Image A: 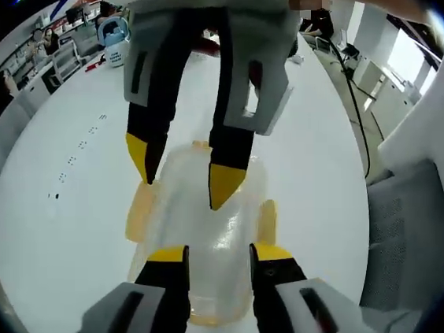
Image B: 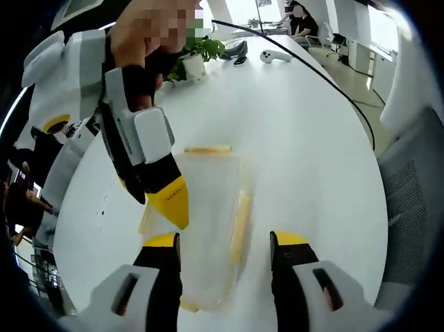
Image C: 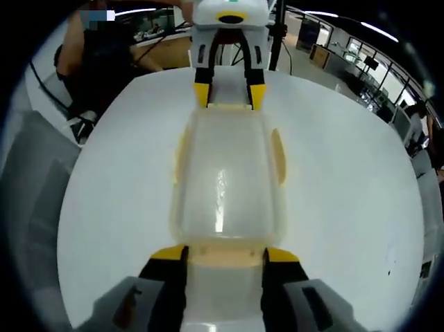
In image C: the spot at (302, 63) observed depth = 2410 millimetres
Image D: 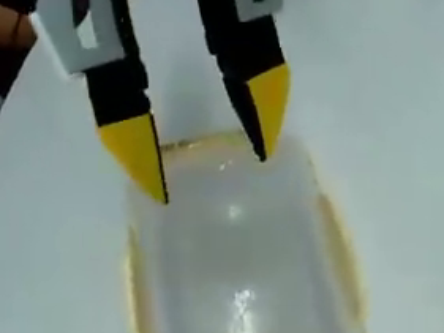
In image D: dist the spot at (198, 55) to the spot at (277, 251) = 240 millimetres
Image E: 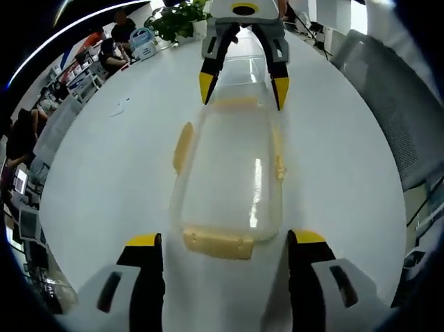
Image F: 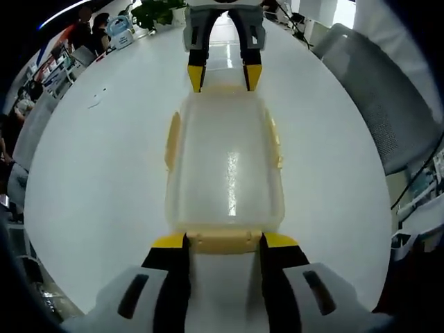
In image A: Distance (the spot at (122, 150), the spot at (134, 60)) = 226 millimetres
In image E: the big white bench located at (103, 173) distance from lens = 193 millimetres
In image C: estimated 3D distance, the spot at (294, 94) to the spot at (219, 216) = 289 millimetres
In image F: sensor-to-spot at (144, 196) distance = 139 millimetres
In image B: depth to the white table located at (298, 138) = 235 millimetres
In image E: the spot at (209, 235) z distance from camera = 115 millimetres
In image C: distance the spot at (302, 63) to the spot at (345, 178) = 4064 millimetres
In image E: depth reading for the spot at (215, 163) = 166 millimetres
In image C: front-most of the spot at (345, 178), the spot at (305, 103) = the spot at (345, 178)
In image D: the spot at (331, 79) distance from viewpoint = 326 millimetres
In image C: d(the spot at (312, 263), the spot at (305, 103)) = 277 millimetres
